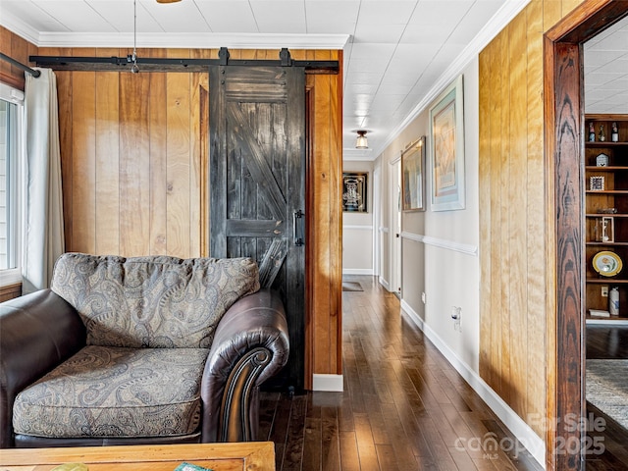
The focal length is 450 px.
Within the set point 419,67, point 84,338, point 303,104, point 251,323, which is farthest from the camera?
point 419,67

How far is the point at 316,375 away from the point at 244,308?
3.83 ft

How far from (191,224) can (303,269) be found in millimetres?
840

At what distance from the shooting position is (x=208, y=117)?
3.08 meters

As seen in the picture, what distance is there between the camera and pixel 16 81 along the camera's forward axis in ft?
9.36

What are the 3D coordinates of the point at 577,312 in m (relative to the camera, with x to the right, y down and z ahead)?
(1.20, 0.35, 2.05)

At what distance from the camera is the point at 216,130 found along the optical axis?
301cm

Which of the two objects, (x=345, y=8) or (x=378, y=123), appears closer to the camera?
(x=345, y=8)

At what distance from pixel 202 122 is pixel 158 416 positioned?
79.6 inches

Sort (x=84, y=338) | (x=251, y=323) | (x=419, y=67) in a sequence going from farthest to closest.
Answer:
(x=419, y=67) → (x=84, y=338) → (x=251, y=323)

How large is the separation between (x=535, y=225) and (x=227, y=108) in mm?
2012

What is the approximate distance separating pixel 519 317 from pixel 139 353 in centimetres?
197

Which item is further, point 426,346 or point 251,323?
point 426,346

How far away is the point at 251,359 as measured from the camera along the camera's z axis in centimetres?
185

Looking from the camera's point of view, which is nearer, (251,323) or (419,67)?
(251,323)

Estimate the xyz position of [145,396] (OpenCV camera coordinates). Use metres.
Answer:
(-0.65, 0.63, 1.76)

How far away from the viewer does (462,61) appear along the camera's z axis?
3.32 m

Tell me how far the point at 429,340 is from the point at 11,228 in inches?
140

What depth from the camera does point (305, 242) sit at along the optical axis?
3080mm

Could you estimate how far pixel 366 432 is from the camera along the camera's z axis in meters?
2.47

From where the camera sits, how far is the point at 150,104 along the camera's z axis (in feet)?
10.2

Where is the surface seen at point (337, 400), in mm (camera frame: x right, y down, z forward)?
(149, 1071, 2926)

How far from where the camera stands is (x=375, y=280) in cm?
851
